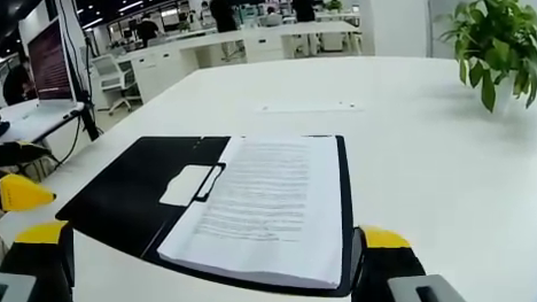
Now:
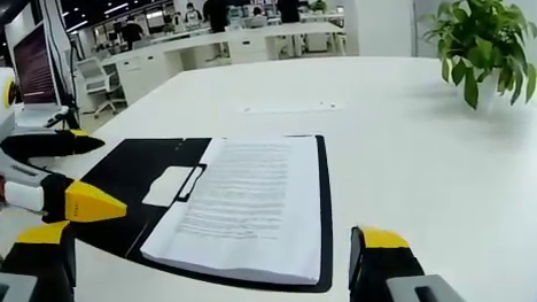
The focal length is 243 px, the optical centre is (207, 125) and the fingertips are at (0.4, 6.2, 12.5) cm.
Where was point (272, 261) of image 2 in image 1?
[293, 264]
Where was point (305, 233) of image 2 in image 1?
[327, 236]
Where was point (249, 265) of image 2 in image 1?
[269, 268]
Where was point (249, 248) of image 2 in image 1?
[270, 251]
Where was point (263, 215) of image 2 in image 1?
[284, 216]
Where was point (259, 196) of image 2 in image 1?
[280, 197]
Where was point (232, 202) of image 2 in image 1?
[252, 203]
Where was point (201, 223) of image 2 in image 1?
[220, 224]
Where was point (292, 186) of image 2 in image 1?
[312, 187]
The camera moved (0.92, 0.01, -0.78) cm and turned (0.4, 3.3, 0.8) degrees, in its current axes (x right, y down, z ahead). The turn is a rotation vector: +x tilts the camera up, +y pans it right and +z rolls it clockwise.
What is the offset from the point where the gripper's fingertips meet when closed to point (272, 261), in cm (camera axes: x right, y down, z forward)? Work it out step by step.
Same point in image 1: (293, 264)
Lens distortion: too large to triangulate
Estimated depth: about 22.3 cm
Right of the camera: about 6.9 cm
Down from the camera: about 14.5 cm
From the fingertips = (right, down, depth) - fingertips = (6.9, 14.5, 22.3) - (0.4, 6.2, 12.5) = (6.5, 8.3, 9.8) cm
Is that point where the fingertips would close? no
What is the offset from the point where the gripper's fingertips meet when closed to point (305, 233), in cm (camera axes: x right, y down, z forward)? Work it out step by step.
Same point in image 1: (327, 236)
Lens distortion: too large to triangulate
Estimated depth: about 24.6 cm
Right of the camera: about 11.4 cm
Down from the camera: about 12.6 cm
From the fingertips = (right, down, depth) - fingertips = (11.4, 12.6, 24.6) - (0.4, 6.2, 12.5) = (11.0, 6.4, 12.1) cm
Is that point where the fingertips would close? no
